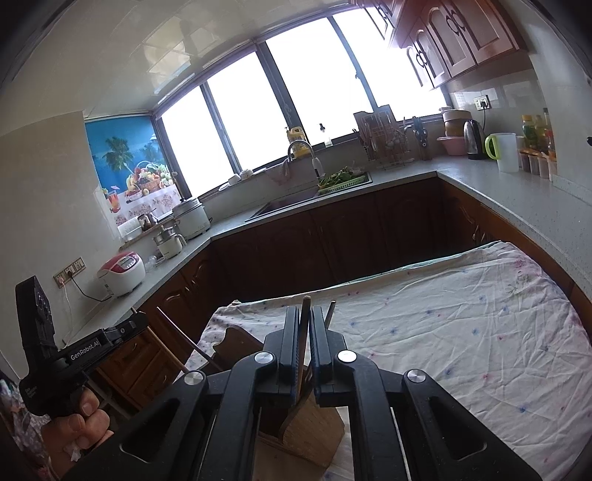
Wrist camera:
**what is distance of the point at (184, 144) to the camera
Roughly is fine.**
roughly 1.94 metres

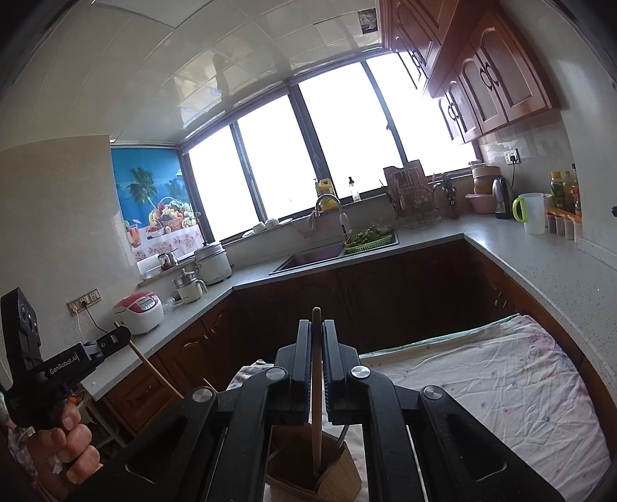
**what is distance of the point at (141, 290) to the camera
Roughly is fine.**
roughly 1.35 metres

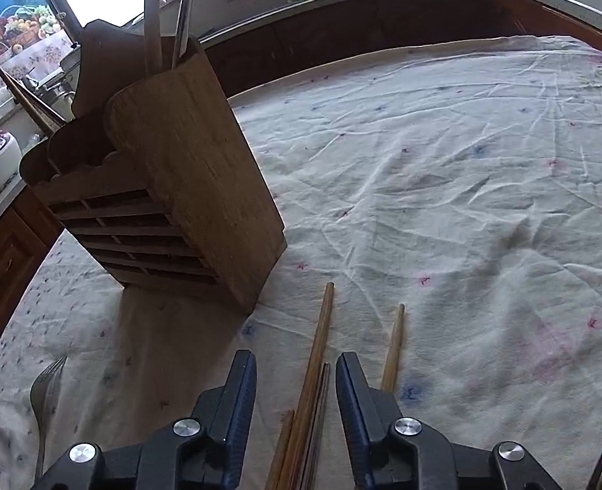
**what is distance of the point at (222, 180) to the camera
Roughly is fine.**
roughly 0.17 metres

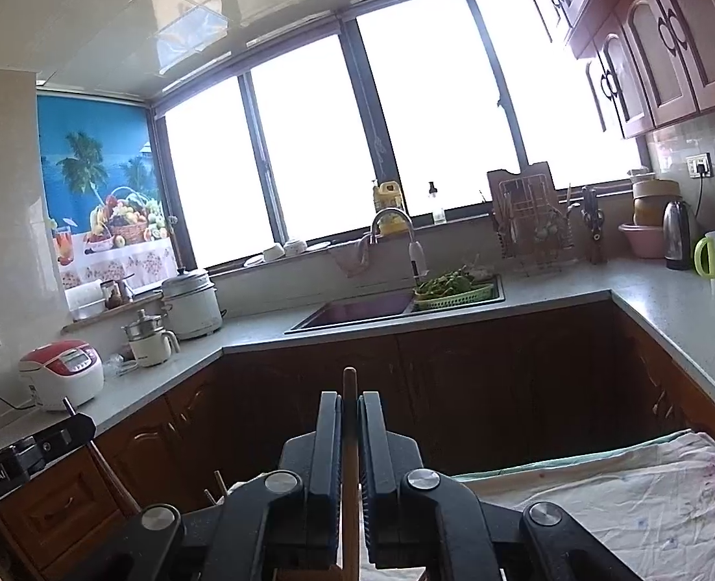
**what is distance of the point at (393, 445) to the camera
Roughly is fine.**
roughly 0.09 metres

